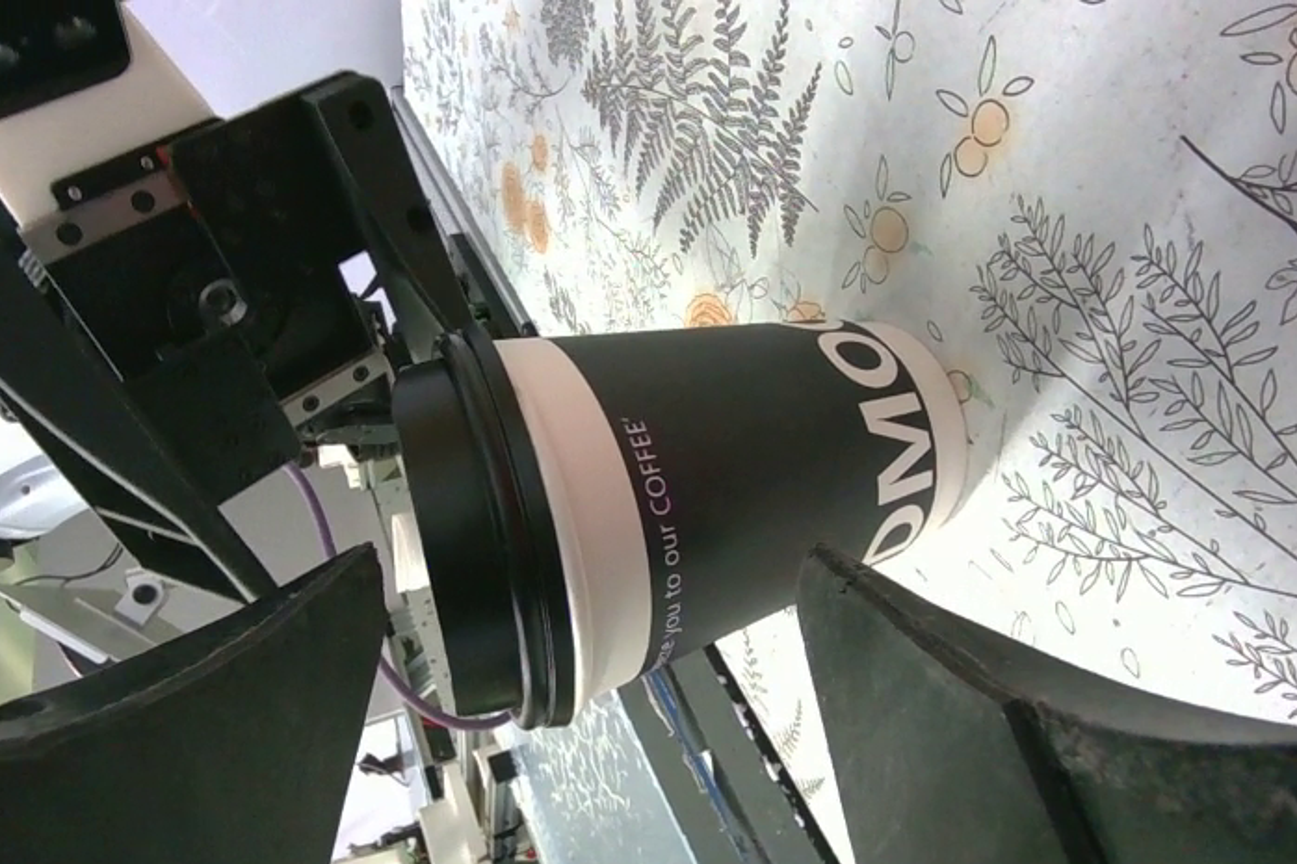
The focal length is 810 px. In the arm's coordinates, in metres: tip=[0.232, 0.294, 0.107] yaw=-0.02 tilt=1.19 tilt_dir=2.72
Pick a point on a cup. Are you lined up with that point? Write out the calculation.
Cup: at (638, 465)
Going straight down, the gripper lands at: (590, 553)
Offset right in the picture ≈ -0.005 m (as if seen from straight overhead; perspective puts the point's pixel right of the landing spot)
Offset up in the picture ≈ 0.013 m
Picture right, in the arm's axes = (cos(yaw), sin(yaw)) = (cos(-0.02), sin(-0.02)) = (1.000, -0.020)
Picture up, in the arm's axes = (-sin(yaw), cos(yaw)) = (0.020, 1.000)
Move = offset right × picture right + offset up × picture up = -0.005 × (1.000, -0.020) + 0.013 × (0.020, 1.000) = (-0.005, 0.013) m
New position = tip + move = (0.232, 0.294) + (-0.005, 0.013) = (0.227, 0.307) m
Length of the move = √((-0.005)² + 0.013²) = 0.014 m
Lined up (within 0.02 m)? 0.014 < 0.02, so yes
